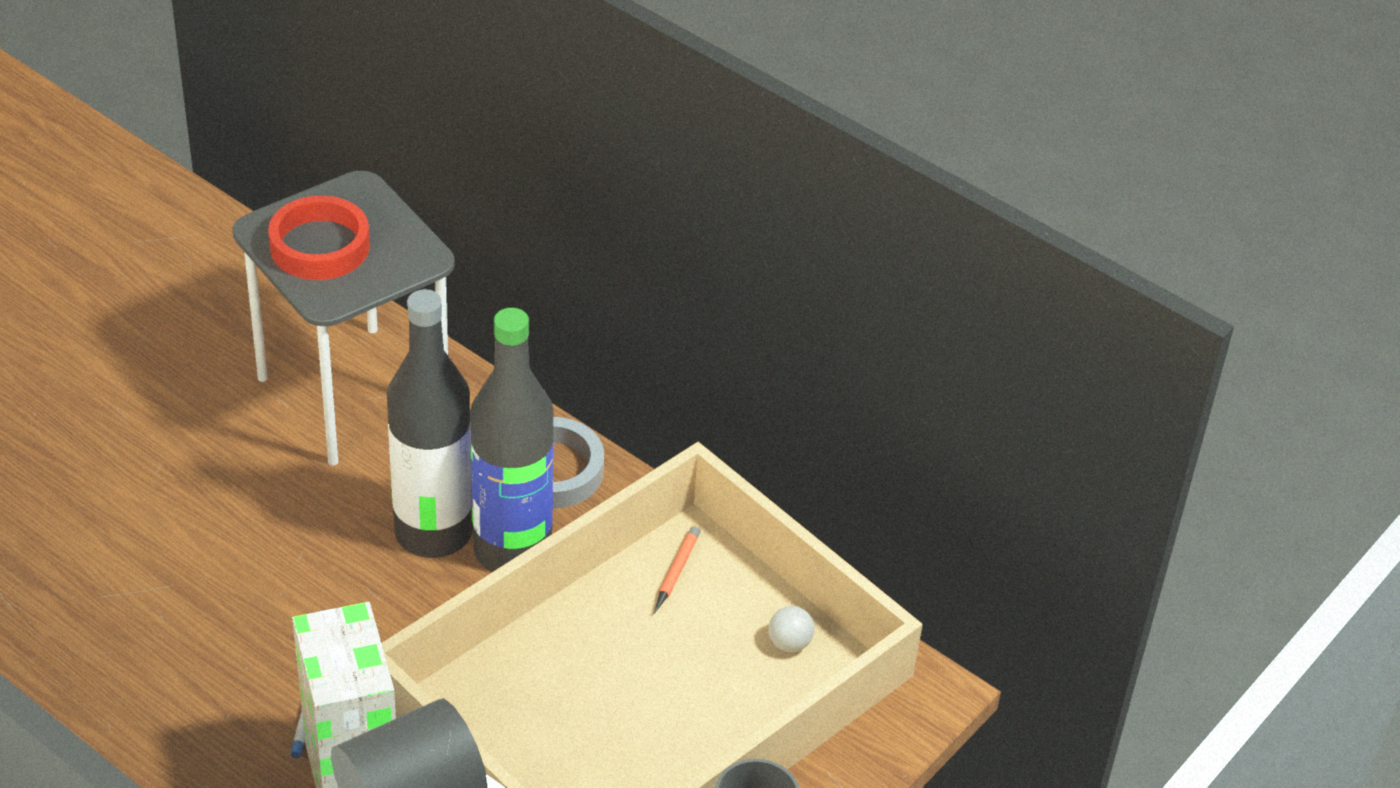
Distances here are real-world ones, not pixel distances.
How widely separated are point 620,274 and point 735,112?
346mm

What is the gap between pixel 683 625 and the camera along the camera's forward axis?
7.693ft

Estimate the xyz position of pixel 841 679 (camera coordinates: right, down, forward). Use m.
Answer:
(0.126, 0.254, 2.217)

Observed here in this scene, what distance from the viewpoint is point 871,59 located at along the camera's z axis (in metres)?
4.212

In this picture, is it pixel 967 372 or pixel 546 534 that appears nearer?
pixel 546 534

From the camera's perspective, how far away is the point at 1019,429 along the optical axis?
8.327ft

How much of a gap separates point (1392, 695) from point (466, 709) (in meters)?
0.817

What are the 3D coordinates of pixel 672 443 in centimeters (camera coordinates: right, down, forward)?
(-3.3, 5.9, 296.0)

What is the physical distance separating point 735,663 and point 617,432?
2.460 ft

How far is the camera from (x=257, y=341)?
2.509 meters

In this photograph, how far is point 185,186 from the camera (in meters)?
2.757

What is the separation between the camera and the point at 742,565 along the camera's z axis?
240.1cm

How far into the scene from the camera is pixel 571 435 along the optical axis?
8.182 feet

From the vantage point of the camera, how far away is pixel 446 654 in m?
2.287

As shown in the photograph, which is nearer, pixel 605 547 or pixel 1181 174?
pixel 605 547

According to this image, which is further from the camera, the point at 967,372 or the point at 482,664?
the point at 967,372

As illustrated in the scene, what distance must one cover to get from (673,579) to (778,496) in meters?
0.522
